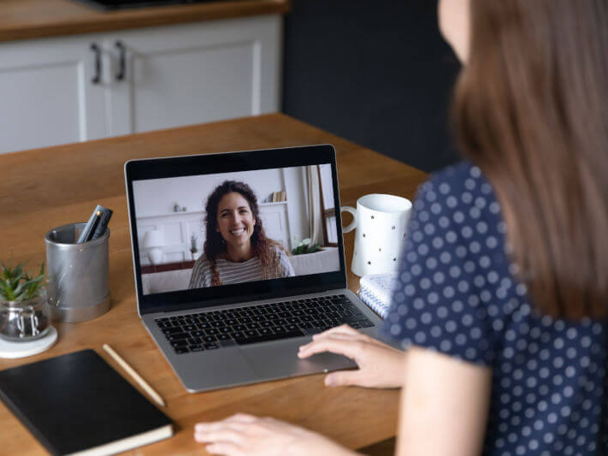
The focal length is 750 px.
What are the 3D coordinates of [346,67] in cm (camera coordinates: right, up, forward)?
(18, 68, 317)

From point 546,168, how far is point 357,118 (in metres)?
2.57

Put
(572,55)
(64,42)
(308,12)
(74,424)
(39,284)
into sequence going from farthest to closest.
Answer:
(308,12), (64,42), (39,284), (74,424), (572,55)

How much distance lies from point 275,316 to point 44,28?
187 centimetres

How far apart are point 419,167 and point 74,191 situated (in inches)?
68.0

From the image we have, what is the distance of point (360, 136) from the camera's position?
3188mm

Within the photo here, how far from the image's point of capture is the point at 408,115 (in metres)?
2.95

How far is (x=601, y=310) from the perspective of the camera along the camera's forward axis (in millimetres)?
688

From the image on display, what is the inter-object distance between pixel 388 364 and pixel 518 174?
0.40 meters

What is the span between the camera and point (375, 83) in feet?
10.0

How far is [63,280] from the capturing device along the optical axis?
106cm

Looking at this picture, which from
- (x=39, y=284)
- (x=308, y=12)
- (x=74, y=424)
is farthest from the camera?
(x=308, y=12)

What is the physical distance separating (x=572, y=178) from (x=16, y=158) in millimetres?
1308

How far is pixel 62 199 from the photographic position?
56.9 inches

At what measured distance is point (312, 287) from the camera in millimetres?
1176

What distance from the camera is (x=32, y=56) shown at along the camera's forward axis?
8.61 ft

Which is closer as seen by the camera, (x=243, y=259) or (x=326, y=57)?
(x=243, y=259)

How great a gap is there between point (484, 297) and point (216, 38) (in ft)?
8.38

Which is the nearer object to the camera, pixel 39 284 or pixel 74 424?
pixel 74 424

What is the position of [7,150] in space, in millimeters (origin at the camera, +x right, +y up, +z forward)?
(-1092, 286, 2764)

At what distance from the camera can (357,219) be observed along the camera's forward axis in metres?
1.27

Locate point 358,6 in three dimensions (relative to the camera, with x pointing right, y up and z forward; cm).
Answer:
(22, 89, 304)

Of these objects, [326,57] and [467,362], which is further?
[326,57]
